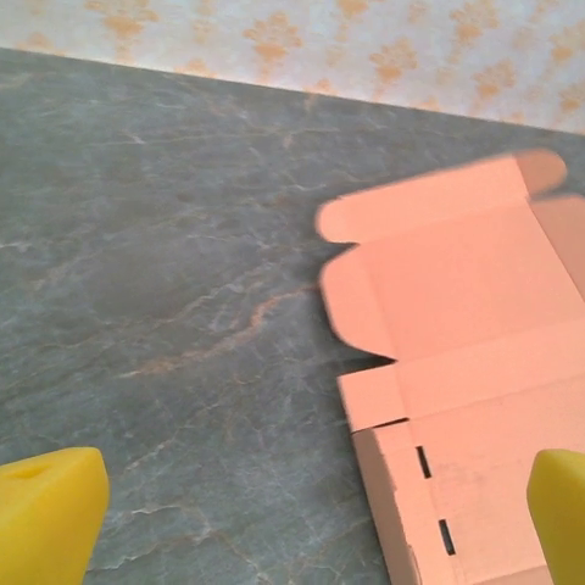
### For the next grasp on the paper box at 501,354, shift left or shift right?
Right

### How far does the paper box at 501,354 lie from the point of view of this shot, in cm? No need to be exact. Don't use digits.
Thirty-three centimetres

